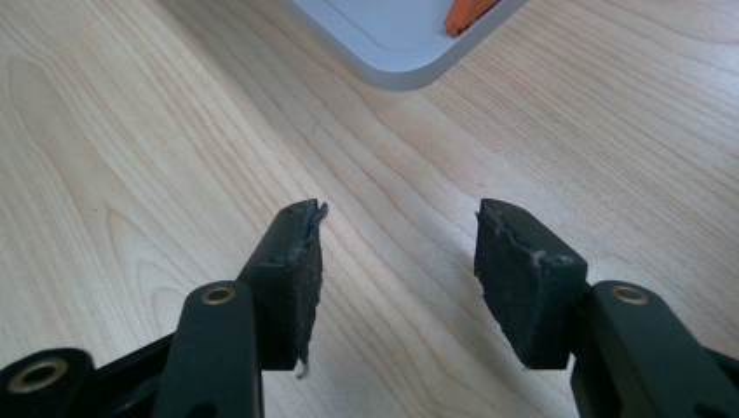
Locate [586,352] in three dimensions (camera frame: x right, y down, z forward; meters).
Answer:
(0.039, 0.026, 0.067)

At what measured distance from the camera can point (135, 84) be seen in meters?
0.186

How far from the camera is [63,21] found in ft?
0.693

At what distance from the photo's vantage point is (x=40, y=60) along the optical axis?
0.672 ft

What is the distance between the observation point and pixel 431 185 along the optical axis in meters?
0.140

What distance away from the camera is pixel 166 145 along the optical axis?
17.0 cm

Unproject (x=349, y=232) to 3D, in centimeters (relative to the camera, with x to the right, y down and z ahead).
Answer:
(-0.7, 0.9, 14.0)

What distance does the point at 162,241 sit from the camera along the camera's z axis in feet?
0.508

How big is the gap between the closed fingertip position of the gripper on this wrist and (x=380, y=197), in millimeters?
32

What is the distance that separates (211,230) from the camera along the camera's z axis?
152 millimetres

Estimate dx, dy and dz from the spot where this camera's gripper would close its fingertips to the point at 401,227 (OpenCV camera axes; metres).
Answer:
(0.003, 0.000, 0.025)

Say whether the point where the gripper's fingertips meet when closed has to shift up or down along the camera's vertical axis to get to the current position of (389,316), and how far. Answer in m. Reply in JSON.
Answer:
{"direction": "down", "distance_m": 0.030}

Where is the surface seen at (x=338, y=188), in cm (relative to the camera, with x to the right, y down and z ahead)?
(-1.1, -0.8, 14.6)

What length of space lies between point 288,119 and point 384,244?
69mm

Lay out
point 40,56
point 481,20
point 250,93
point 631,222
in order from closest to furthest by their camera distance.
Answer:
point 631,222
point 481,20
point 250,93
point 40,56

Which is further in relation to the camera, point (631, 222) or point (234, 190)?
point (234, 190)

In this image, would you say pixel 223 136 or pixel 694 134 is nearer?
pixel 694 134

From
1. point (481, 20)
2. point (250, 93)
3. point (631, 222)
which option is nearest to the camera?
point (631, 222)

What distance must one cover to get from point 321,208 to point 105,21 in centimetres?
17.2

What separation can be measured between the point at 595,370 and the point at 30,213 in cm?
22.5

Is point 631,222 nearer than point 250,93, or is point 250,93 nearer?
point 631,222

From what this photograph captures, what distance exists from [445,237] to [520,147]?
44 mm

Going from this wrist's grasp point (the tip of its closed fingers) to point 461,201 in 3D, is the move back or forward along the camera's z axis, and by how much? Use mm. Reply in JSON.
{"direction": "forward", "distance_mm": 23}

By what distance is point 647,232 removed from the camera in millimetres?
121

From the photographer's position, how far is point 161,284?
14.9 centimetres

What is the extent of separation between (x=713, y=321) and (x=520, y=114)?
0.287 feet
